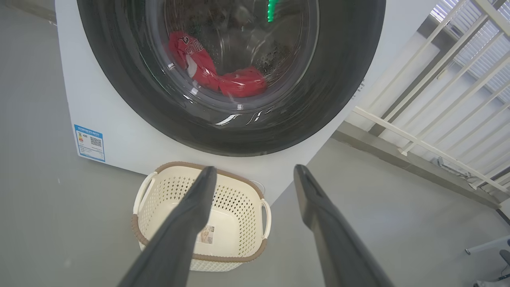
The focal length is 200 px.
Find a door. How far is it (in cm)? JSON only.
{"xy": [239, 135], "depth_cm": 41.2}
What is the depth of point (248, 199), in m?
0.546
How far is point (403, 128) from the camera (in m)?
1.363
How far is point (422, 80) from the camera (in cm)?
112.8
